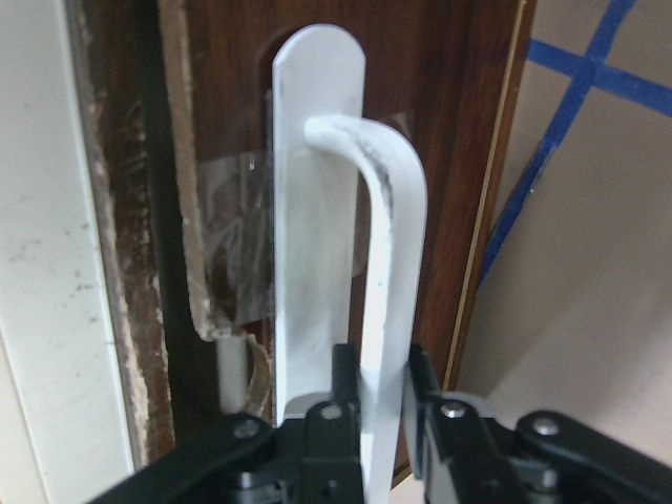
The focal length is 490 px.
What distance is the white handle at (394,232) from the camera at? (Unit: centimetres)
11.9 centimetres, roughly.
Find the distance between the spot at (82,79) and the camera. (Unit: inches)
I'd say 4.5 inches.
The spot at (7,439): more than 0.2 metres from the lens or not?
no
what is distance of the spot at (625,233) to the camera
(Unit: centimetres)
That's 23.0 centimetres.
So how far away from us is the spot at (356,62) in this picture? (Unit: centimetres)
Its depth is about 13.4 centimetres.
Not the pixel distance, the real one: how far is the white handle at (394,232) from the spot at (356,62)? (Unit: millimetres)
Straight line: 50 millimetres.
